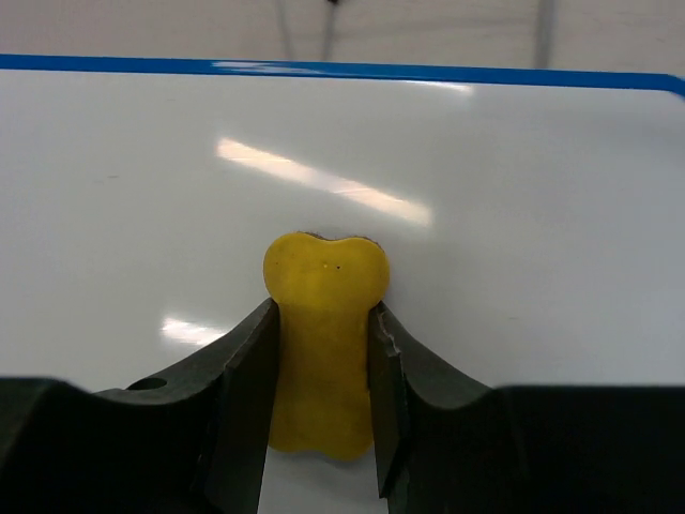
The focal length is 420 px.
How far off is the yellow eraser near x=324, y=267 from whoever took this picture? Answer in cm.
12.8 centimeters

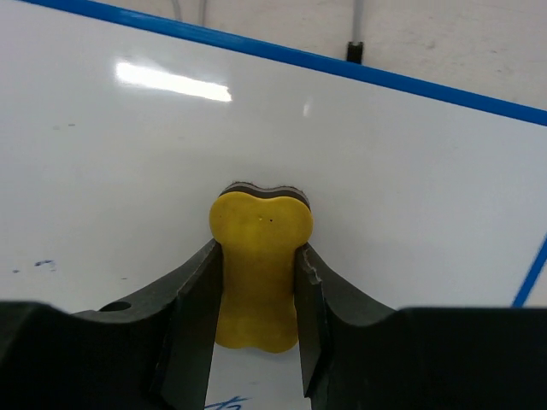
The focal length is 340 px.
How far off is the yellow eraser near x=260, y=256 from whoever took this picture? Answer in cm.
13.0 centimeters

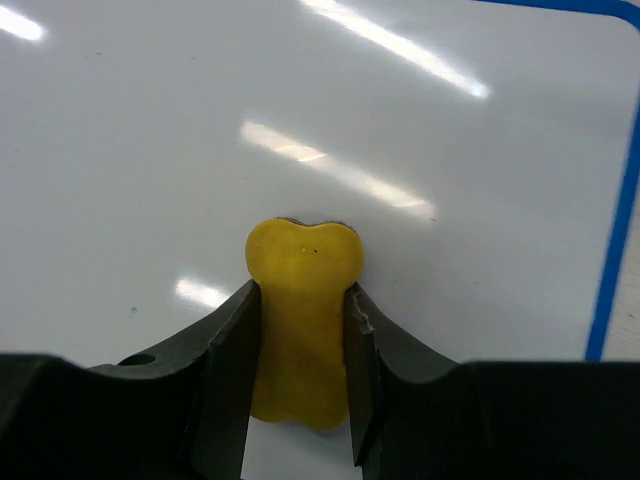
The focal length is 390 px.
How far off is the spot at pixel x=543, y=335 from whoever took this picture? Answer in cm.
16.7 centimeters

